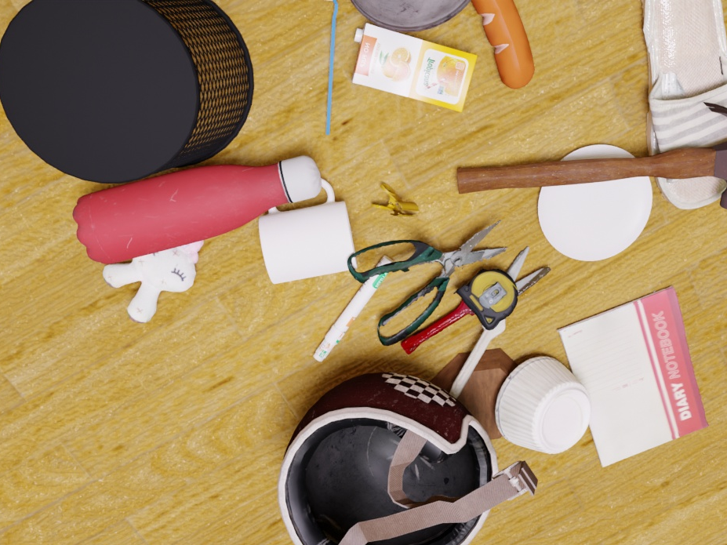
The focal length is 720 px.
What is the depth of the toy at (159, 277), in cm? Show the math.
Edges: (102, 271), (203, 243)
Real size across the view ≈ 11.3 cm
Size in pixels = √((203 − 102)² + (271 − 243)²) = 105 px
Depth = focal length × real size ÷ size in pixels = 720 × 11.3 ÷ 105 = 77.5 cm
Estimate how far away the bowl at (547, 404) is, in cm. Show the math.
Edges: (543, 355), (543, 453)
Real size across the view ≈ 11.5 cm
Size in pixels = 453 − 355 = 98 px
Depth = focal length × real size ÷ size in pixels = 720 × 11.5 ÷ 98 = 84.5 cm
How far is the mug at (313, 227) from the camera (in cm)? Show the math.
Edges: (321, 179), (339, 272)
Real size across the view ≈ 10.1 cm
Size in pixels = √((339 − 321)² + (272 − 179)²) = 95 px
Depth = focal length × real size ÷ size in pixels = 720 × 10.1 ÷ 95 = 76.5 cm
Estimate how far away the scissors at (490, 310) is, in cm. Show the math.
Edges: (527, 247), (456, 397)
Real size across the view ≈ 19.5 cm
Size in pixels = √((527 − 456)² + (397 − 247)²) = 166 px
Depth = focal length × real size ÷ size in pixels = 720 × 19.5 ÷ 166 = 84.6 cm
